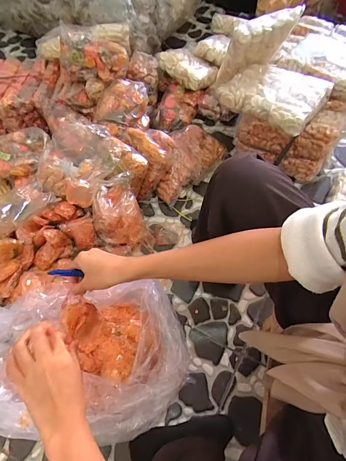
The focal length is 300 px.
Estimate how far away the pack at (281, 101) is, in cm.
75.3
